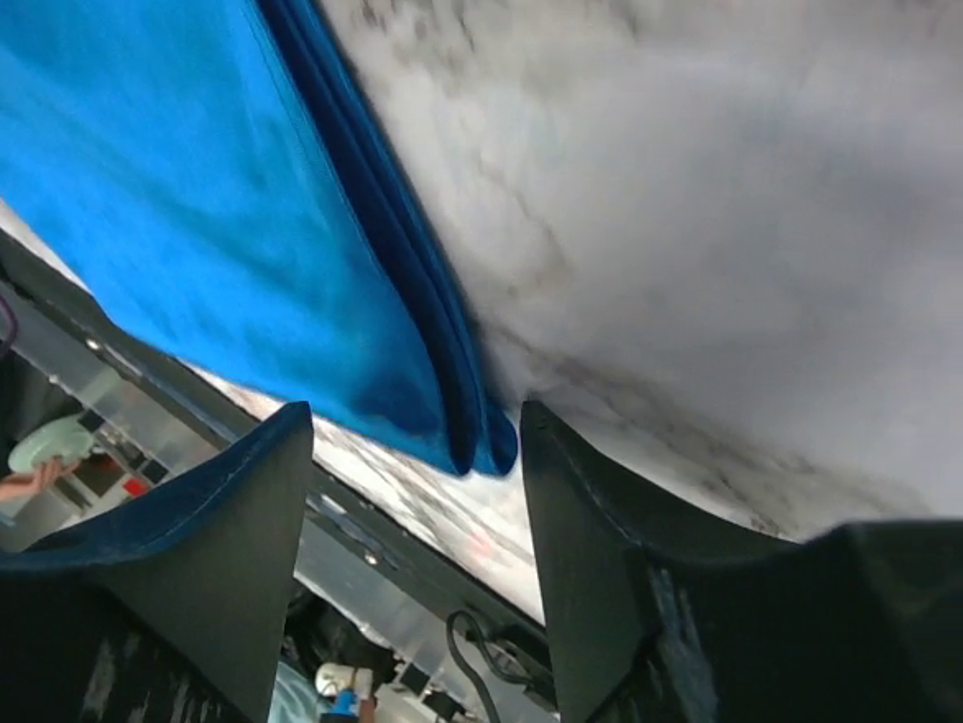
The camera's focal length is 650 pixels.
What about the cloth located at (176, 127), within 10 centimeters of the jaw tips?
Yes.

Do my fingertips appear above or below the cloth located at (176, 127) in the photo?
Below.

